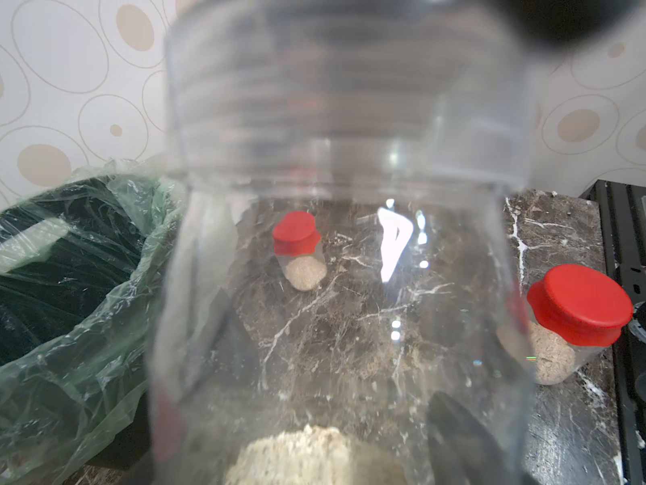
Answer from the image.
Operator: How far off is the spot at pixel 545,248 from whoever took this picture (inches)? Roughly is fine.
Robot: 17
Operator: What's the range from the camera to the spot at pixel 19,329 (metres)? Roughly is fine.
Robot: 0.25
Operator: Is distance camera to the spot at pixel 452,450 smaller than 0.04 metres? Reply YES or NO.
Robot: NO.
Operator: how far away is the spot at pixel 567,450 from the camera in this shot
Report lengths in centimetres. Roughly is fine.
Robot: 28
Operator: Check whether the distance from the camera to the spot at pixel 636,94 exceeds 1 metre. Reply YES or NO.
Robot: NO.
